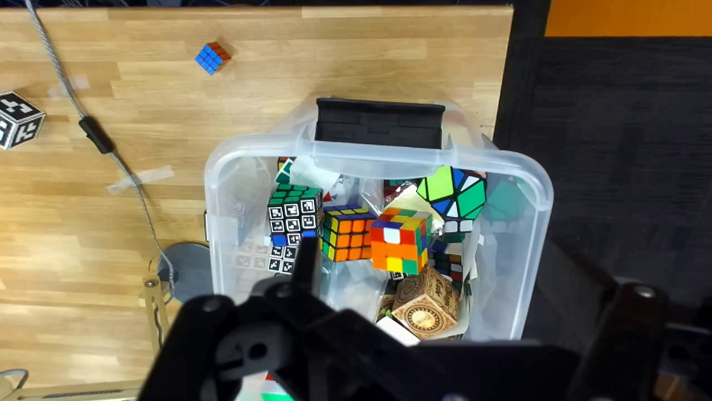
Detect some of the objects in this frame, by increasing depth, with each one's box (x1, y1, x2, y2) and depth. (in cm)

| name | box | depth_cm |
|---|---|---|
| clear plastic bin | [205, 97, 553, 341] | 40.0 |
| stickerless puzzle cube | [417, 166, 486, 233] | 44.5 |
| stickerless puzzle cube | [370, 208, 432, 274] | 46.2 |
| black rubik's cube | [268, 184, 323, 247] | 46.3 |
| stickerless puzzle cube | [320, 205, 377, 262] | 49.3 |
| black rubik's cube | [268, 246, 298, 275] | 53.2 |
| stickerless puzzle cube | [195, 42, 231, 75] | 54.7 |
| black rubik's cube | [428, 240, 464, 290] | 58.2 |

